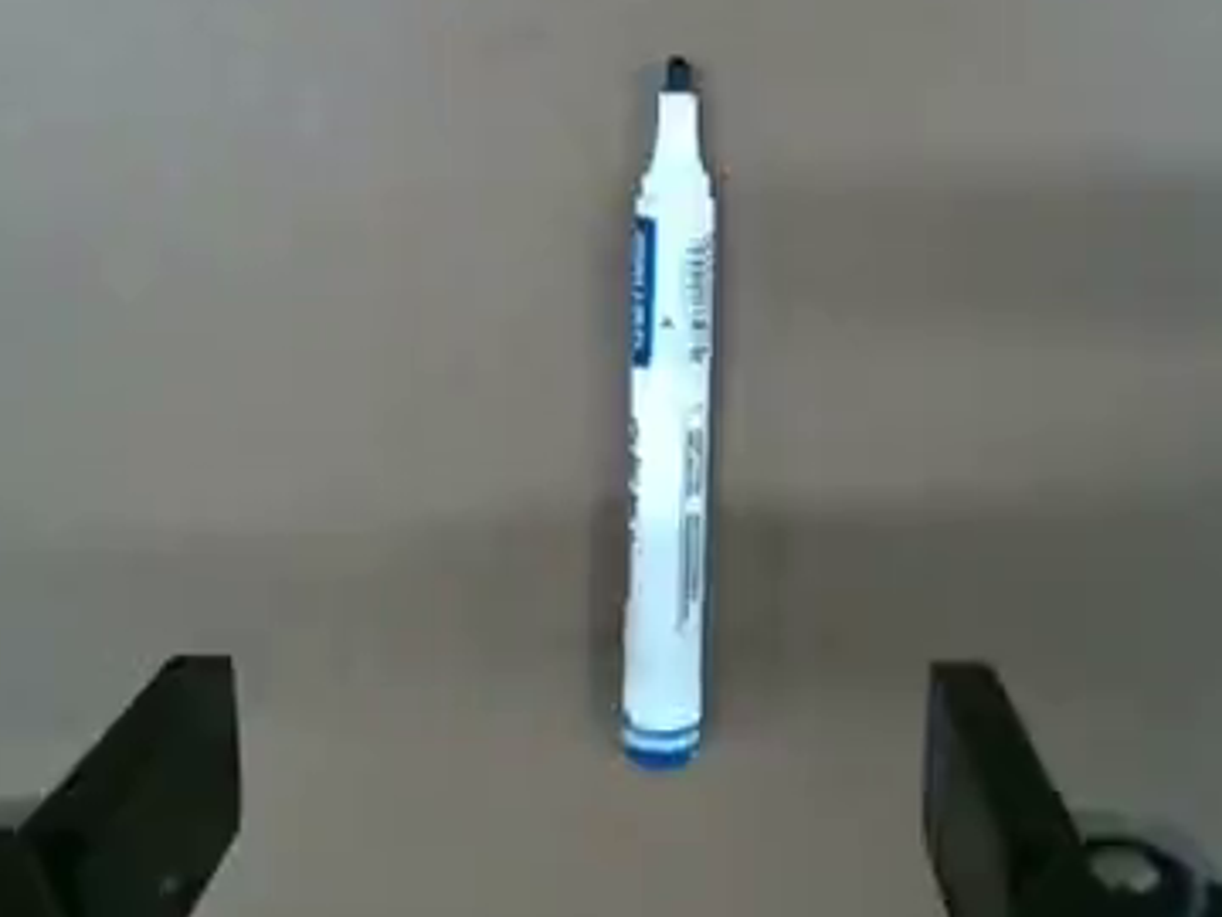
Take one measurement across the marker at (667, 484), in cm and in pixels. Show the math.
True span ≈ 13.9 cm
Edges: (661, 769), (678, 59)
Span in the image = √((678 − 661)² + (769 − 59)²) = 710 px
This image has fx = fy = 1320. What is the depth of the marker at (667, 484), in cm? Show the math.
Depth = focal length × true span / span in the image = 1320 × 13.9 / 710 = 25.8 cm
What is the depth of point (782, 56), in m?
0.254
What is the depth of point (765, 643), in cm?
26.5
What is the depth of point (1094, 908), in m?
0.094
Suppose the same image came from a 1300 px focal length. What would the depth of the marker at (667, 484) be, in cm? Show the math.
Depth = focal length × true span / span in the image = 1300 × 13.9 / 710 = 25.5 cm
